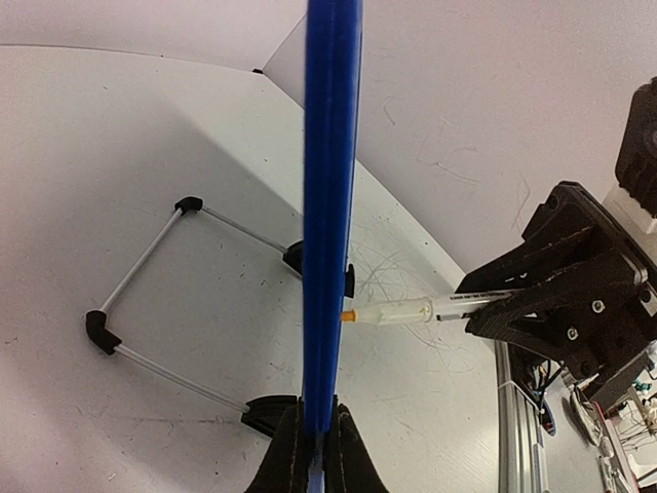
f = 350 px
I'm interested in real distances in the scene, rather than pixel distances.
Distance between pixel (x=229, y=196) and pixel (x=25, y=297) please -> About 216 millimeters
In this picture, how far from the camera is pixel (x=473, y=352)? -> About 454 millimeters
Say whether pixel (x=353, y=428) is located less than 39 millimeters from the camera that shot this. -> No
